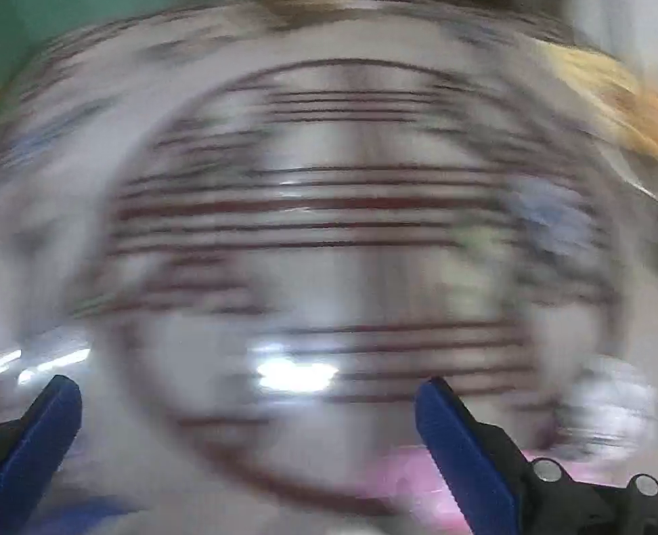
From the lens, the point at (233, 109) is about 379mm away.
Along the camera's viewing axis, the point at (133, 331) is 255mm out.
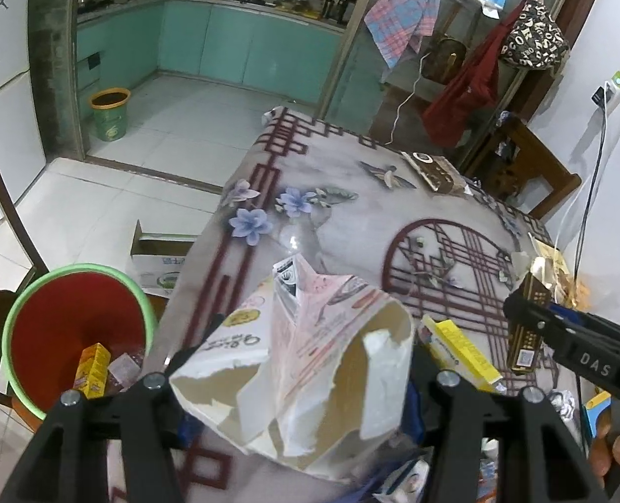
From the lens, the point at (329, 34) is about 1913mm away.
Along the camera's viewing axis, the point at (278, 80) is 2266mm out.
